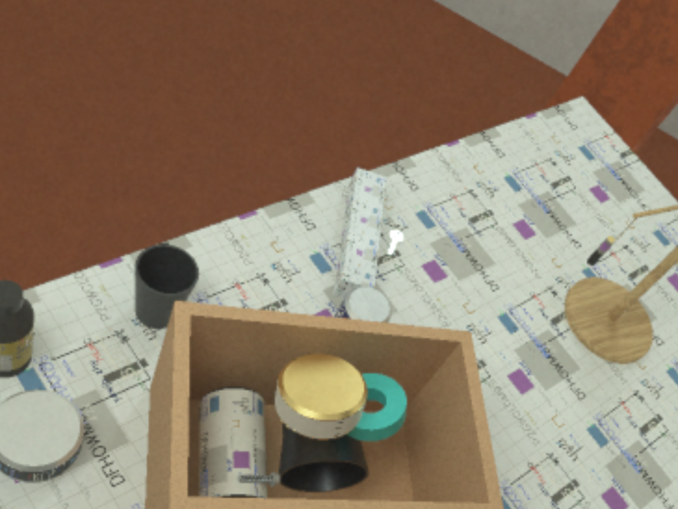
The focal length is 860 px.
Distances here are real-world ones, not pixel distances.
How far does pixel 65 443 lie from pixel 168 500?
0.590ft

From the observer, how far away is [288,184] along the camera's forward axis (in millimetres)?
2455

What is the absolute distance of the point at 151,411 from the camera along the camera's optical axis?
2.896 ft

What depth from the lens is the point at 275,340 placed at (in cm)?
83.8

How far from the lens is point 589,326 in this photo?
1.156 meters

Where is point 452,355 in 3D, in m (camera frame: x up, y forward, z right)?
(-0.105, 0.883, 0.118)

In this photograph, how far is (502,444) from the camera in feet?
3.325

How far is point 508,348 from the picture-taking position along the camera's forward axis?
1.106 m

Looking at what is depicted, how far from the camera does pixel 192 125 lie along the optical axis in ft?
8.112

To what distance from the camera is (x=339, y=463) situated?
897 millimetres

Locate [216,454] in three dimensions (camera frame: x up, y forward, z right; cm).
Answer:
(-19.4, 83.3, -11.9)

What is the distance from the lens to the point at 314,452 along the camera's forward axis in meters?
0.822

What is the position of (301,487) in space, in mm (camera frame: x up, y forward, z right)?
(-242, 883, -39)
